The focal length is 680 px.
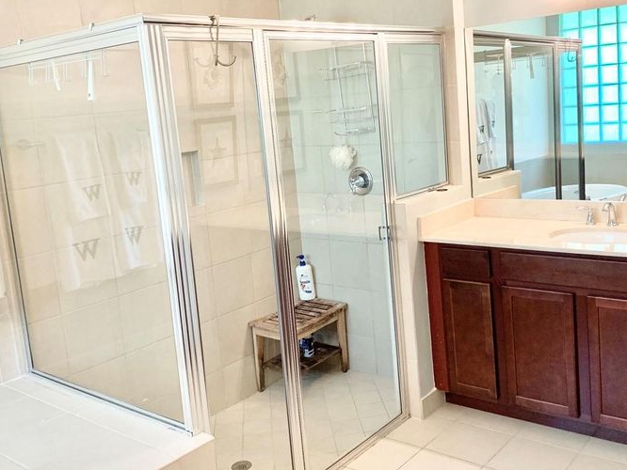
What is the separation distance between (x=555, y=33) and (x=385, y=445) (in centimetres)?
201

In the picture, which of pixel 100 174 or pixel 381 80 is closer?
pixel 100 174

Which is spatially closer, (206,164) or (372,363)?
(206,164)

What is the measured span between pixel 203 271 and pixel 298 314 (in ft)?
1.67

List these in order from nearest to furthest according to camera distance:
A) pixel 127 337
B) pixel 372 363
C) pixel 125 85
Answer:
pixel 125 85, pixel 127 337, pixel 372 363

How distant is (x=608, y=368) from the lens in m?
2.70

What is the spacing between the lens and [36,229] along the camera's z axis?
278 centimetres

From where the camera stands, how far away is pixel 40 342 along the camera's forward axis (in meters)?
2.86

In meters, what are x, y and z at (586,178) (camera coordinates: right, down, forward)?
(1.26, -0.26, 3.05)

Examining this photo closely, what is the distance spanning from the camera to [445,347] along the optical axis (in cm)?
318

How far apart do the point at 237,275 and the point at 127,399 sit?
622 mm

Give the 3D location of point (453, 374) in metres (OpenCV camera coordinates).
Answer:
(0.66, 0.66, 3.19)

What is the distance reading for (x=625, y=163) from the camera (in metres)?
2.93

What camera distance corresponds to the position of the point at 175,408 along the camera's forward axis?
238 centimetres

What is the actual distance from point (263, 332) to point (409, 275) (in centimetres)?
79

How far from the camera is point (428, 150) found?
10.9ft

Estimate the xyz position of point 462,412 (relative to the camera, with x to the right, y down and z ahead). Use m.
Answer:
(0.71, 0.84, 3.24)

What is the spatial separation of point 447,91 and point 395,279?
3.22 ft

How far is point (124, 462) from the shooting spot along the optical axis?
7.20 ft

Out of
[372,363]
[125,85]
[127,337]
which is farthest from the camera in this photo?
[372,363]

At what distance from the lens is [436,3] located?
3212 millimetres

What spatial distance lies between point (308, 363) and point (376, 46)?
142 cm

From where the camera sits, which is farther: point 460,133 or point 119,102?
point 460,133
